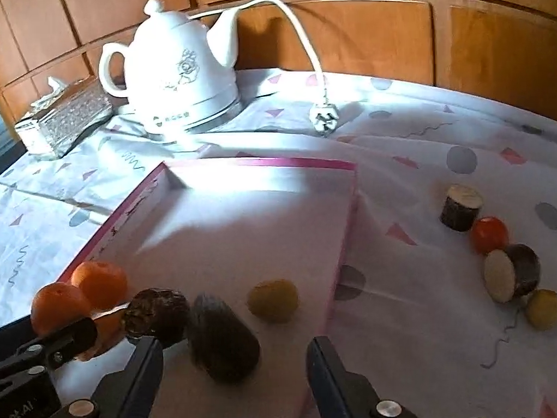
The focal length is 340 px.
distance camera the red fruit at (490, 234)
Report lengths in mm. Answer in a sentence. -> The distance from the camera to the red fruit at (490, 234) is 187 millimeters.
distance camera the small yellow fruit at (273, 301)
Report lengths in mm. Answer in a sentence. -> The distance from the camera to the small yellow fruit at (273, 301) is 183 millimeters.
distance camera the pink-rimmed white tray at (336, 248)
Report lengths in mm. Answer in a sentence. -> The distance from the camera to the pink-rimmed white tray at (336, 248) is 225 millimeters.
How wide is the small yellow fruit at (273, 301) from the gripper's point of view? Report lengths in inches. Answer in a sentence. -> To grasp the small yellow fruit at (273, 301), the gripper must open about 1.2 inches.
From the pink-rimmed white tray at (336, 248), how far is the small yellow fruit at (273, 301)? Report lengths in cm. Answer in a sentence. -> The segment joining the pink-rimmed white tray at (336, 248) and the small yellow fruit at (273, 301) has a length of 7.1 centimeters.
